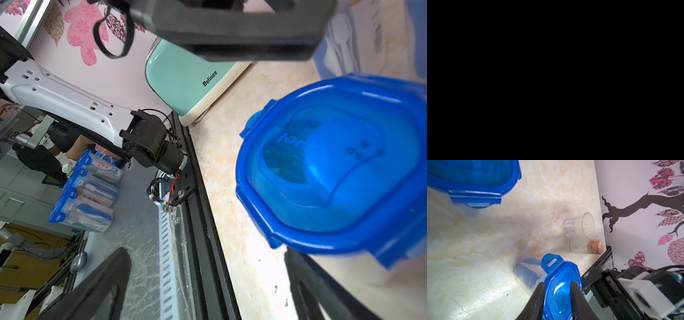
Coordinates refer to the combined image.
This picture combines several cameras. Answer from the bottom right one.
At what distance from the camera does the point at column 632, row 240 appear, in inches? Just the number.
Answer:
23.3
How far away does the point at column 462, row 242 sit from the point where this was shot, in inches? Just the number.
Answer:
6.5
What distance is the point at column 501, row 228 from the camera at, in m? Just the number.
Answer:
0.209
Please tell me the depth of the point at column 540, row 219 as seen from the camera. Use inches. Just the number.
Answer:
11.1
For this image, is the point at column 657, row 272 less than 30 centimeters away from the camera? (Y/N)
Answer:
Y
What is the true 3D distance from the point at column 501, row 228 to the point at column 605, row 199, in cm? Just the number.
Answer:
69.6
